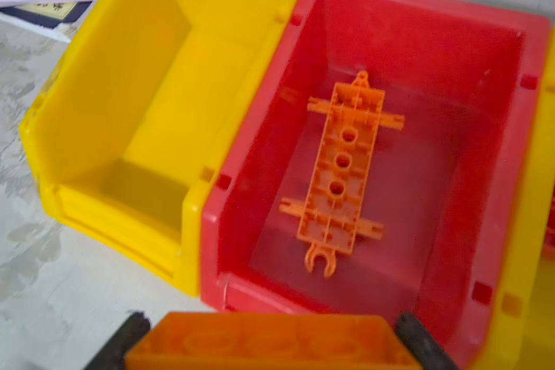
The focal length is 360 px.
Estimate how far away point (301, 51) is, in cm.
19.2
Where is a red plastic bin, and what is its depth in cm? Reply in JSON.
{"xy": [452, 58], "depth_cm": 19.8}
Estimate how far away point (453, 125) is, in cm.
22.6
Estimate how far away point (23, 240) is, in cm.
26.3
